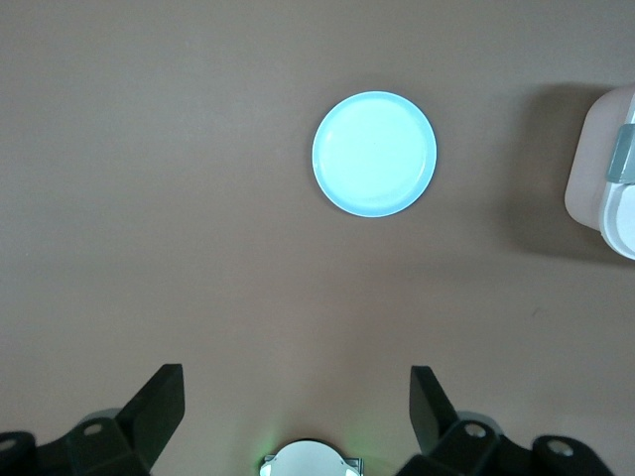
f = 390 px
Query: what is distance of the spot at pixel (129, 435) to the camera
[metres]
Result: 0.114 m
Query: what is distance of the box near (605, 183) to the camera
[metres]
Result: 0.465 m
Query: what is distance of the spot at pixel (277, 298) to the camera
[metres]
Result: 0.659 m
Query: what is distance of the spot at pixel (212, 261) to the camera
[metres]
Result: 0.650 m
